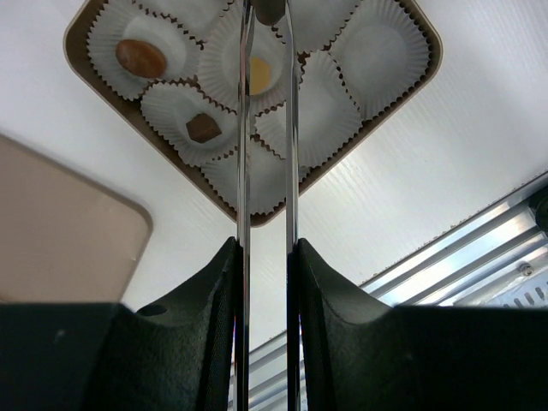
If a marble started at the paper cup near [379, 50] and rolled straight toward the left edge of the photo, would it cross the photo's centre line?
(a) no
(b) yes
(b)
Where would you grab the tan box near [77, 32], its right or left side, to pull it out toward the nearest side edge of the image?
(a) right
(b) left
(b)
